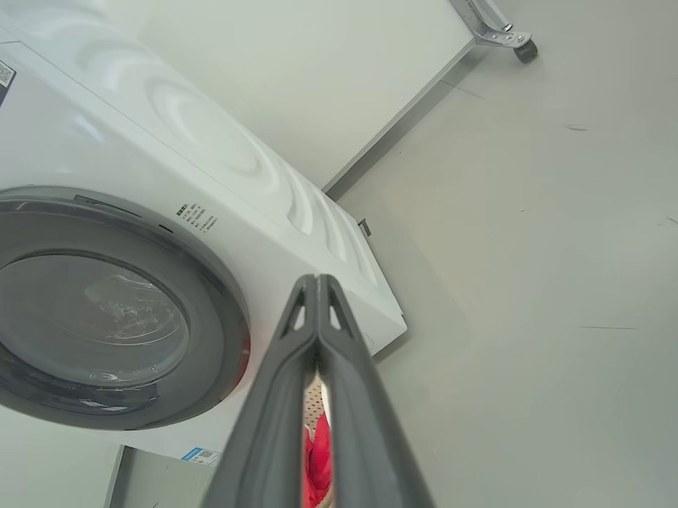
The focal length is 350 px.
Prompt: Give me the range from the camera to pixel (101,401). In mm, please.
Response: 561

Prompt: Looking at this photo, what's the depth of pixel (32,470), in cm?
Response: 90.8

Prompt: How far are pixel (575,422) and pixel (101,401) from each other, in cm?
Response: 72.5

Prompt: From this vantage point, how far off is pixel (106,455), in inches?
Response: 42.8

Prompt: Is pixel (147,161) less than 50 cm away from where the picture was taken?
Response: yes

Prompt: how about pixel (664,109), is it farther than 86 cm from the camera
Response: no

